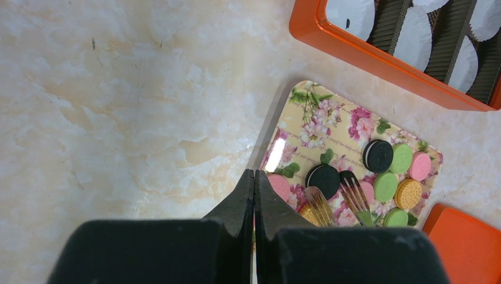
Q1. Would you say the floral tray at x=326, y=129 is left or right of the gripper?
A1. right

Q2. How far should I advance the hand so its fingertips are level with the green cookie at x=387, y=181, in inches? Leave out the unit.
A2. 4.4

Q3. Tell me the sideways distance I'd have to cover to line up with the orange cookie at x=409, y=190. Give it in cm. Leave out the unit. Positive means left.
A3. -23.4

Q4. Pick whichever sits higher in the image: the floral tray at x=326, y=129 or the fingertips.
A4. the floral tray at x=326, y=129

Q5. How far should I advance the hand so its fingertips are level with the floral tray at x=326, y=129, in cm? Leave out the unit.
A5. 13.8

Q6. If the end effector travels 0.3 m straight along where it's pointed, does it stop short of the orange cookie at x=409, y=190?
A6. no

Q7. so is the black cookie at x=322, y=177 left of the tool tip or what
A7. no

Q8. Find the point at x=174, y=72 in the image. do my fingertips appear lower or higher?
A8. lower

